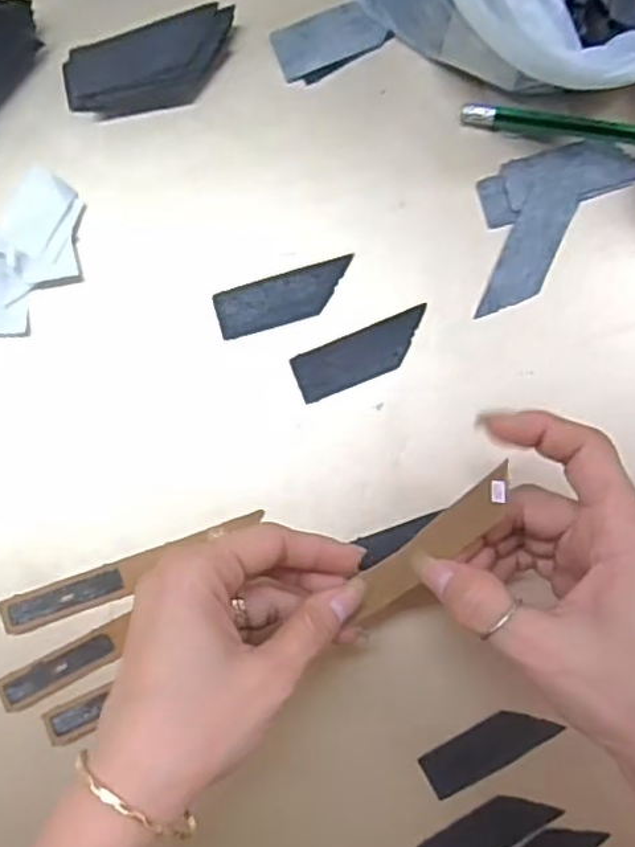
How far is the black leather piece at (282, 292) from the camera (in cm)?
34.4
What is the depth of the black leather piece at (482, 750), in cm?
34.7
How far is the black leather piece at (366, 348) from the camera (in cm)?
34.5
